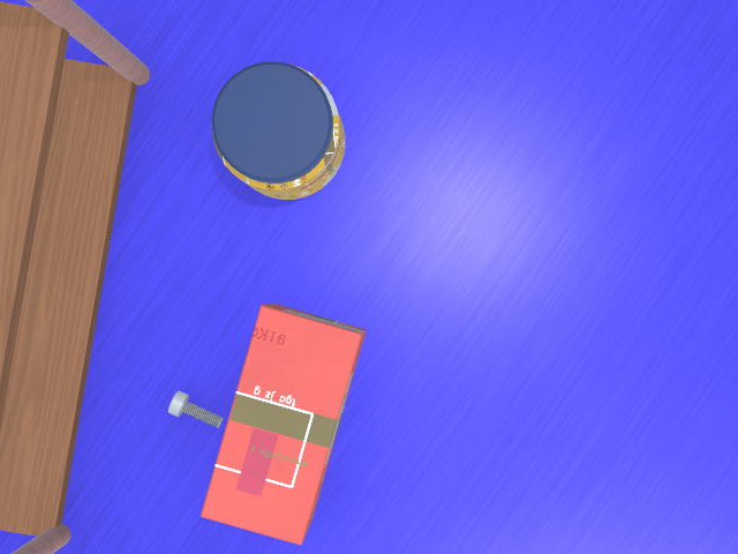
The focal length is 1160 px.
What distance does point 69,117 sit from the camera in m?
0.735

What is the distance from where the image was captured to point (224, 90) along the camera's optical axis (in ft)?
2.133

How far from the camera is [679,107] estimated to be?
2.415 ft

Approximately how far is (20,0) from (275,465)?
13.46 inches

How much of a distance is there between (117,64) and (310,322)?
188 millimetres

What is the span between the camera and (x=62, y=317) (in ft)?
2.406

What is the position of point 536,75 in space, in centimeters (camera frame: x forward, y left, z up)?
(73.9, -10.7, 12.9)

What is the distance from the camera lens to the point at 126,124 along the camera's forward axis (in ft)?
2.418

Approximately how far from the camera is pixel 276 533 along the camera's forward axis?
2.174 ft

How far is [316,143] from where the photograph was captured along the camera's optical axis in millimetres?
648

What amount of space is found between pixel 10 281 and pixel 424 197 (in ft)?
0.886

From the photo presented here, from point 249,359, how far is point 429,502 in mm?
161

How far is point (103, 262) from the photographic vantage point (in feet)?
2.421

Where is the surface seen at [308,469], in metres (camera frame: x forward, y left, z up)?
(0.663, 0.034, -0.109)

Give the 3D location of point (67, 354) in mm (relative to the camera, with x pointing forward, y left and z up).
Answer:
(733, 188, -49)

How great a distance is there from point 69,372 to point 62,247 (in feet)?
0.256

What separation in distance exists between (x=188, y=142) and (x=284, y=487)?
0.232m

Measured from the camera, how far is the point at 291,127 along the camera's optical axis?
0.649 metres
